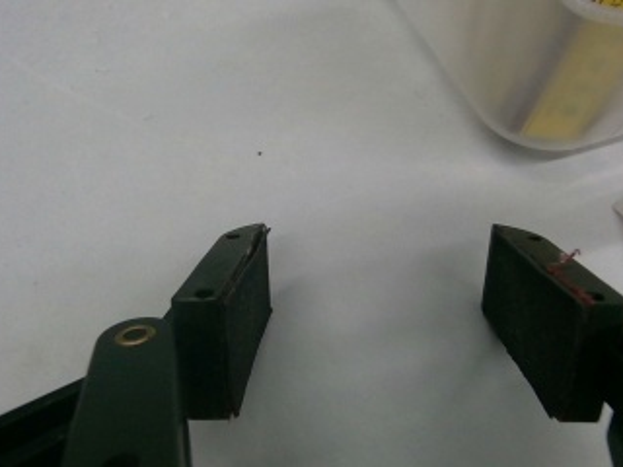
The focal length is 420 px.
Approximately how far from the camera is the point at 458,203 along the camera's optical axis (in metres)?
0.121

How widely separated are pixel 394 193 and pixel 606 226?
0.198 feet

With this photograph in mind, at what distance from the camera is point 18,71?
0.162 m

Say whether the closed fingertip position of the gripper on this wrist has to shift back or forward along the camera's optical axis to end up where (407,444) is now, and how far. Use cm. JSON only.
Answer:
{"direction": "back", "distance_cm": 2.3}

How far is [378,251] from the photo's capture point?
0.114 m

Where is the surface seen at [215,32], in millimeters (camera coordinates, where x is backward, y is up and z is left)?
(-169, 79, 38)

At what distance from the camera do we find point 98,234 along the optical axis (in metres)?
0.123

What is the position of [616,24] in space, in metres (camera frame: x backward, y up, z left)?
(-0.080, 0.042, -0.061)

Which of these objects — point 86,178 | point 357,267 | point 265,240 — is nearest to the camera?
point 265,240

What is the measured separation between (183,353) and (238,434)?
3.6 cm

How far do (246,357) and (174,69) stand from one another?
0.122 metres

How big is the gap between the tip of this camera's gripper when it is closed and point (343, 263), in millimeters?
8

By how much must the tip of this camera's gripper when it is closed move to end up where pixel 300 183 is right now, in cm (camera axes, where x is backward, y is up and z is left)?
(-1.5, 2.2, 2.0)

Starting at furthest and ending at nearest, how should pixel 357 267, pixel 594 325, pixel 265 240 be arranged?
pixel 357 267 → pixel 265 240 → pixel 594 325

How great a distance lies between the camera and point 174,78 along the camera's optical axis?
15.5cm

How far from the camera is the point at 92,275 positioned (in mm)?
116

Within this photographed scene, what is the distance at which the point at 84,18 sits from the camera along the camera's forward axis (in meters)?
0.177

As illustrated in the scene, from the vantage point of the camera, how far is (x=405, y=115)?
0.458 feet

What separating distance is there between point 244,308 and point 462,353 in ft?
0.181

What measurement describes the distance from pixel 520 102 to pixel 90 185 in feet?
0.415

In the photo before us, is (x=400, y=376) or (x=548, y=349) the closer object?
(x=548, y=349)

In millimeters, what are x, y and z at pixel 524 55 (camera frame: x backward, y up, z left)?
(-100, 44, -52)

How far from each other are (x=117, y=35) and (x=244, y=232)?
0.126m

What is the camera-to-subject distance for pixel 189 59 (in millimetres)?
160

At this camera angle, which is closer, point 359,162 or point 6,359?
point 6,359

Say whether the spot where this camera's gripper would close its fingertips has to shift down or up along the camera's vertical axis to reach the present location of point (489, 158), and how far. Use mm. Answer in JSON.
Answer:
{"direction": "up", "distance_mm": 31}

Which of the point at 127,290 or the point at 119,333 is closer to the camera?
the point at 119,333
